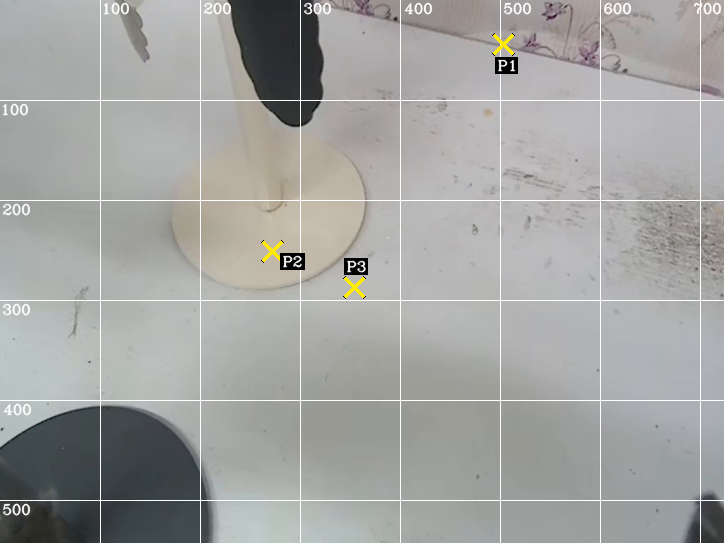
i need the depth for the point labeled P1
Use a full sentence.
The camera depth at the point labeled P1 is 623 mm.
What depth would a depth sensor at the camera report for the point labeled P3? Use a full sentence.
In this image, the depth of the point labeled P3 is roughly 423 mm.
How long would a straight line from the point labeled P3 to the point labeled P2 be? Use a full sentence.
distance from the point labeled P3 to the point labeled P2 is roughly 61 mm
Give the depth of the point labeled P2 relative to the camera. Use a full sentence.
The point labeled P2 appears at a camera distance of 435 mm.
